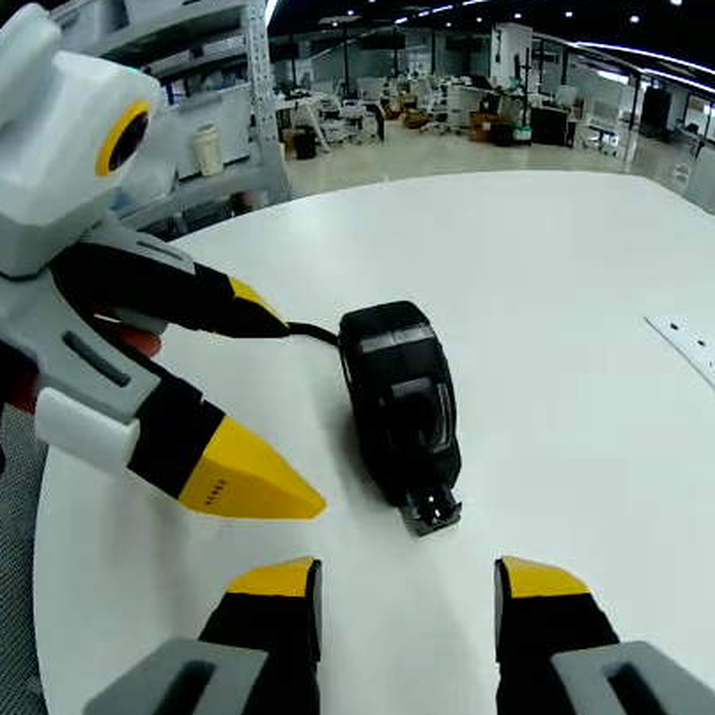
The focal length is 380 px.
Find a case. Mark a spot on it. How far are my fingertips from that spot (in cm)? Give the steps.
Where the fingertips would meet: at (423, 556), depth ≈ 12.5 cm
Case: at (402, 402), depth ≈ 16.1 cm
Forward = object depth − fingertip depth = 16.1 − 12.5 = 3.6 cm
Right of the fingertips ≈ -0.8 cm
Down from the fingertips ≈ -5.4 cm
Straight-line distance = √(forward² + right² + down²) = √(3.6² + (-0.8)² + (-5.4)²) = 6.5 cm
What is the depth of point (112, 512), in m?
0.185
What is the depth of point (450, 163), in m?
3.130
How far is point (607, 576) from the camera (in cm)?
16.5
